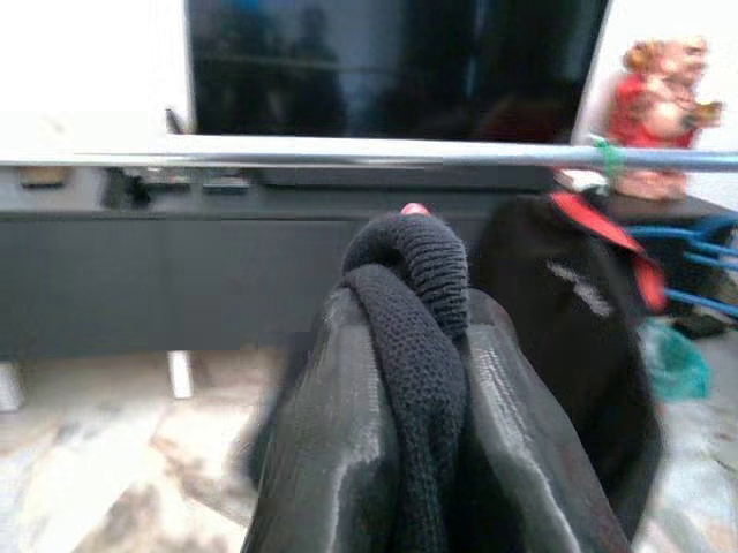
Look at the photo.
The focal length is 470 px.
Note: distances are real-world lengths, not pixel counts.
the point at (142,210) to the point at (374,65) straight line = 60.4 cm
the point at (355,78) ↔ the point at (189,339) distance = 70.6 cm
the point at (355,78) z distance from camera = 108.5 cm
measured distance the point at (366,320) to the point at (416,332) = 1.0 cm
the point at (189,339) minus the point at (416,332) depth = 96.5 cm
